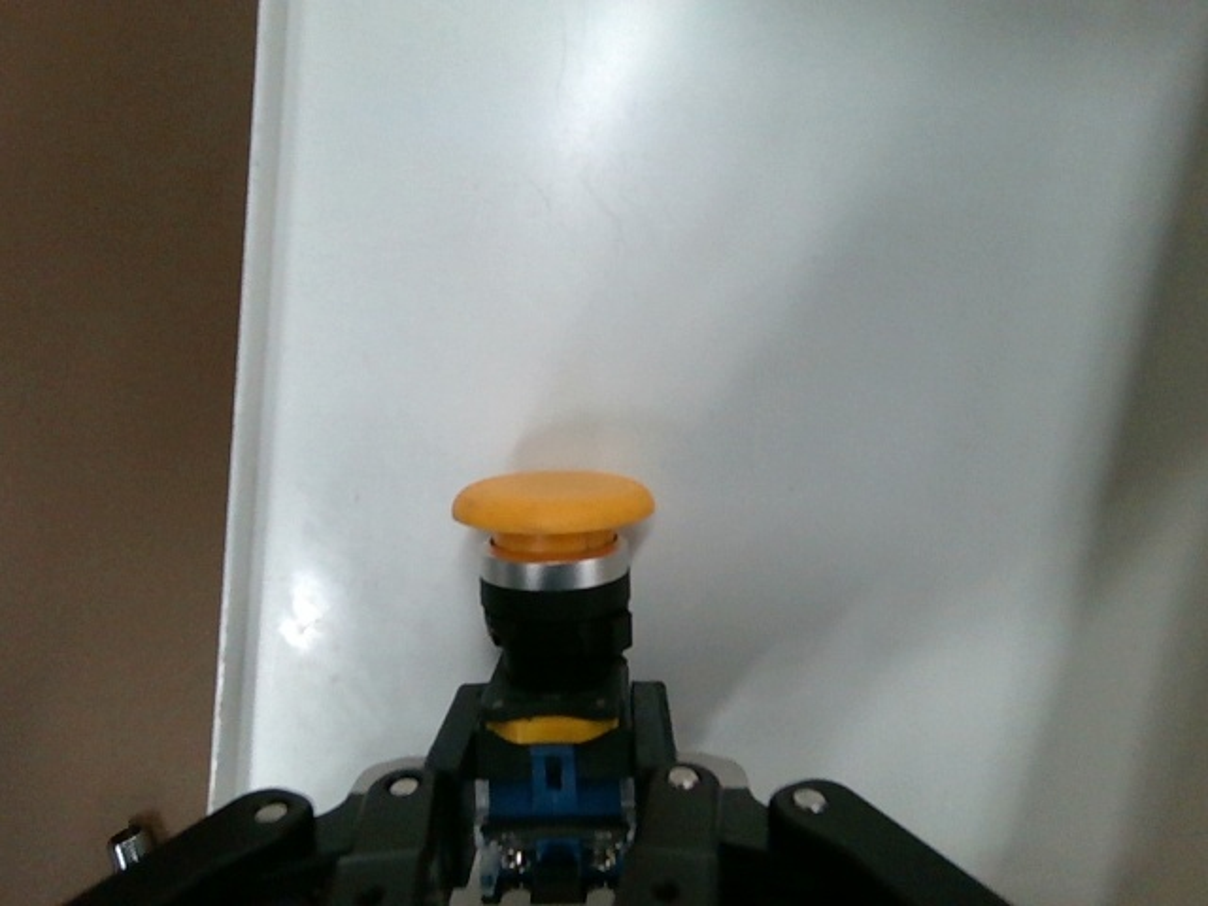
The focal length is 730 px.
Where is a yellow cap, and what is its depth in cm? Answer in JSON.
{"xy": [538, 514], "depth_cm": 13.2}
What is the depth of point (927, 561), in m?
0.17
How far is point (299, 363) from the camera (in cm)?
16.4
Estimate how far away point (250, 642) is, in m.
0.17
